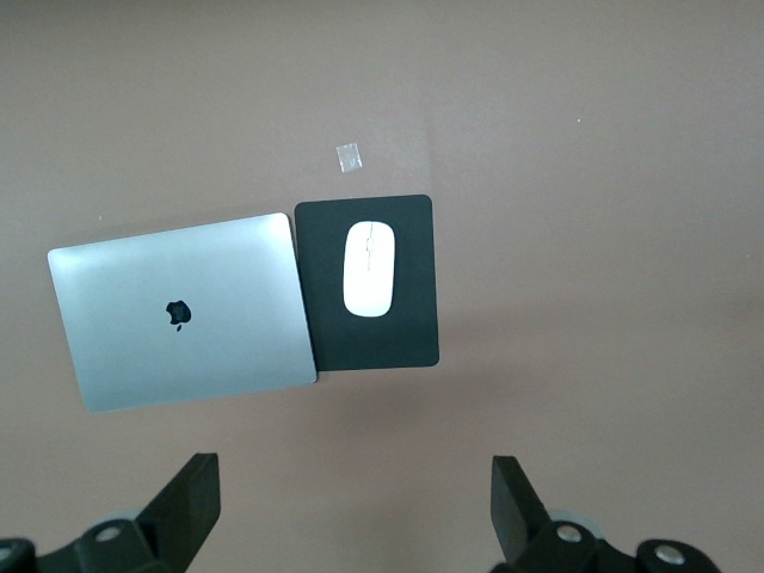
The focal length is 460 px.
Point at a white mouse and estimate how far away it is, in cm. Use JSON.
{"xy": [370, 245], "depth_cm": 53.9}
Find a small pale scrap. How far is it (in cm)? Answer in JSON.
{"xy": [349, 154], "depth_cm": 53.7}
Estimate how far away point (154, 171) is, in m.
0.55
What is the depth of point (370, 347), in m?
0.57
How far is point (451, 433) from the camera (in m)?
0.58
